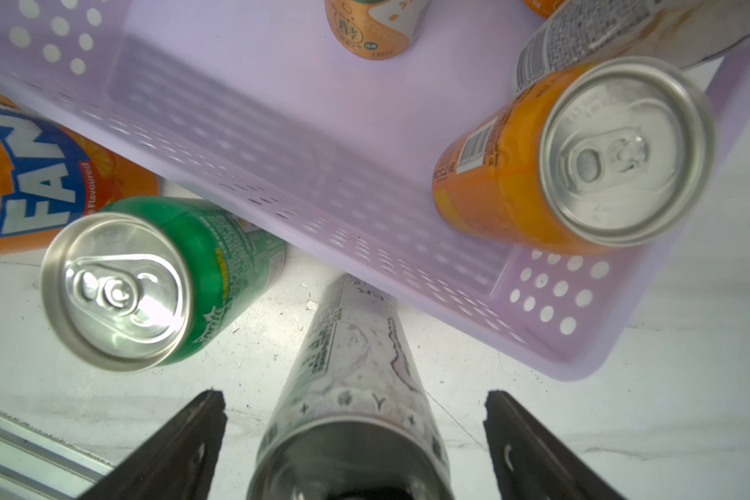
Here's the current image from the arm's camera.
Ignoring sideways offset, the basket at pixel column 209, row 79 is ahead of the fingertips along the gripper's axis by 163 millimeters.
The sideways correction needed to align the end effector with the basket is 103 millimeters left.
The separation between the fingertips and the orange can at pixel column 579, row 172 measures 100 millimeters.
